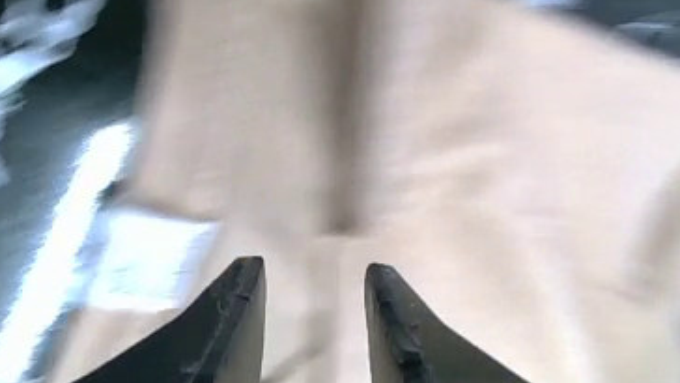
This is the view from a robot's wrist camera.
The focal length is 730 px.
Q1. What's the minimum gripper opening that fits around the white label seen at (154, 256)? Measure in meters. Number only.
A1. 0.030

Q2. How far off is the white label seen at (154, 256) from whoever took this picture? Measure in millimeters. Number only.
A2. 222

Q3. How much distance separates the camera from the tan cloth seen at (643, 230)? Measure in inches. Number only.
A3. 12.4

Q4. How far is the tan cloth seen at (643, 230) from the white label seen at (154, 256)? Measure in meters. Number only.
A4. 0.213

